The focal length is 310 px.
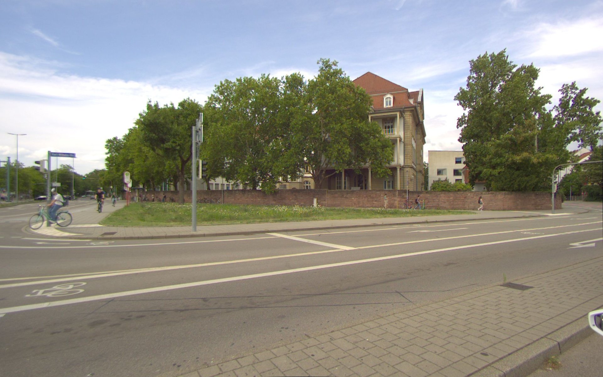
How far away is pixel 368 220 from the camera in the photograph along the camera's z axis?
744 inches

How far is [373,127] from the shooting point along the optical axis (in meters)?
40.0

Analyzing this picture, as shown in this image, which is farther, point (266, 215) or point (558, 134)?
point (558, 134)

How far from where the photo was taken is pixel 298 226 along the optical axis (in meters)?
15.9

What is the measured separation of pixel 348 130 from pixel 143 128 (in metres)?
22.5

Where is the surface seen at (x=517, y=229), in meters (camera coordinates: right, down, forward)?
(10.07, 1.76, 14.60)

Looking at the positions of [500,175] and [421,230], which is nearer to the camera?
[421,230]

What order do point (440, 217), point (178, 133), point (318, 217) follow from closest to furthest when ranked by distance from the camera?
point (318, 217) < point (440, 217) < point (178, 133)

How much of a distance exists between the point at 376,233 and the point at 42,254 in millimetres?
11354

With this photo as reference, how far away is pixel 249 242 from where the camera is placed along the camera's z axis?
10.8 metres

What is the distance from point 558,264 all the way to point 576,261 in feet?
1.91

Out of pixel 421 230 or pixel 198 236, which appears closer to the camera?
pixel 198 236

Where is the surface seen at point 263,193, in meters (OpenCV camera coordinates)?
(-6.03, 0.45, 46.79)

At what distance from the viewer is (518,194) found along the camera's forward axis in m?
39.4

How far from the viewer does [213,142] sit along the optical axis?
45105 millimetres

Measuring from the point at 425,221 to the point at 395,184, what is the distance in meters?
28.9

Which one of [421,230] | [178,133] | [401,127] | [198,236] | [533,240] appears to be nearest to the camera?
[533,240]

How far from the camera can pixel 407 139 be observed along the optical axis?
165 ft

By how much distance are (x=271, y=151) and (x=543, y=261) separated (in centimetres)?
3480

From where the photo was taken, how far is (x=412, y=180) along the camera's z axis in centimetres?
5674

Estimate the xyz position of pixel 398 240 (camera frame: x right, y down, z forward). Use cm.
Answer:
(336, 170, 1100)

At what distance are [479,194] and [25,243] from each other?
136 ft

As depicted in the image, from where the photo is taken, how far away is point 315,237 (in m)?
12.1
